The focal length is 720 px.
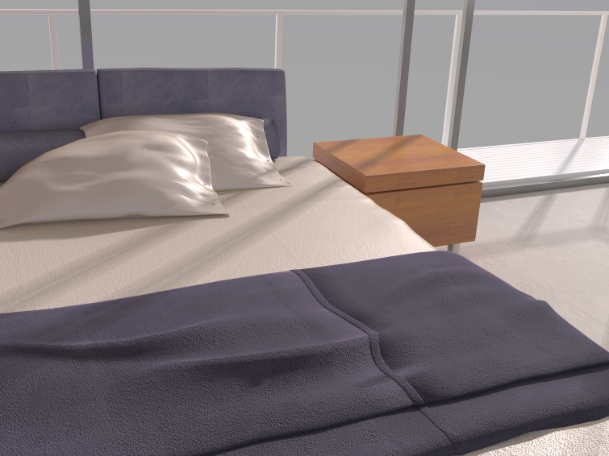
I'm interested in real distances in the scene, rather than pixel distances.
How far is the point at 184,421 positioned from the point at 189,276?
71 cm

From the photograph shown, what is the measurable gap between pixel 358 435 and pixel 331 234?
1067 millimetres

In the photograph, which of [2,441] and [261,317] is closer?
[2,441]

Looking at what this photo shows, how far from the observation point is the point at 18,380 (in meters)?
1.53

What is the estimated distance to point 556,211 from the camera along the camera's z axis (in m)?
4.40

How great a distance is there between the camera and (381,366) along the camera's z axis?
164 centimetres

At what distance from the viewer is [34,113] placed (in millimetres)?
2889

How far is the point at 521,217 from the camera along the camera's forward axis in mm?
4268

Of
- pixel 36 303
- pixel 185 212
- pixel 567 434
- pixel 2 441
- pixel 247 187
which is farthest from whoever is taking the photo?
pixel 247 187

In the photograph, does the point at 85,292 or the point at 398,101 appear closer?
the point at 85,292

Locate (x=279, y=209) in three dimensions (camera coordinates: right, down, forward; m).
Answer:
(-0.09, -0.07, 2.63)

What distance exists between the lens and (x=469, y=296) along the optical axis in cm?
196

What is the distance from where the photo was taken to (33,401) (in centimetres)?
147

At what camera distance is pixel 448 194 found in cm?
327

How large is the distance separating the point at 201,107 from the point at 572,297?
6.27 feet

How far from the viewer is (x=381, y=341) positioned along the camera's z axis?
1709 mm

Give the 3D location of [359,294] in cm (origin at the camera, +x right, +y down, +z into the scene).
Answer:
(15, 18, 198)

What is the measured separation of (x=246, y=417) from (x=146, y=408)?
8.1 inches

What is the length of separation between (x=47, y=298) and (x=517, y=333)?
1240 millimetres

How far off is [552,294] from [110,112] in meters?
2.16

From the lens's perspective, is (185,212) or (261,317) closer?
(261,317)

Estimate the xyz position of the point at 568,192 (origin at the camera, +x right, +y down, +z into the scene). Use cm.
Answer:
(175, -23, 474)

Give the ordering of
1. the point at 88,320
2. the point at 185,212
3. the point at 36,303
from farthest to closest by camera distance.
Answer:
1. the point at 185,212
2. the point at 36,303
3. the point at 88,320
